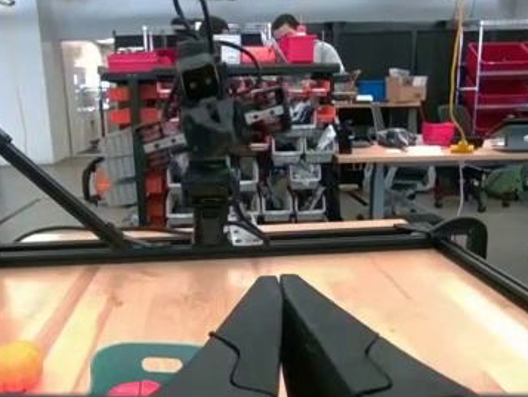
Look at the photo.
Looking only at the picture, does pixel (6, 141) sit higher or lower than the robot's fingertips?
Pixel (6, 141) is higher in the picture.
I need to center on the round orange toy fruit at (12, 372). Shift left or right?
The round orange toy fruit at (12, 372)? left.
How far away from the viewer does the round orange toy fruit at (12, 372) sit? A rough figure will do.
Its depth is about 42 cm.
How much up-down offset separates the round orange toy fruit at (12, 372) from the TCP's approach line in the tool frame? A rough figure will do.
23 cm down in the wrist view.
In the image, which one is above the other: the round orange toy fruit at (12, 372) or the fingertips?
In the image, the fingertips are above the round orange toy fruit at (12, 372).
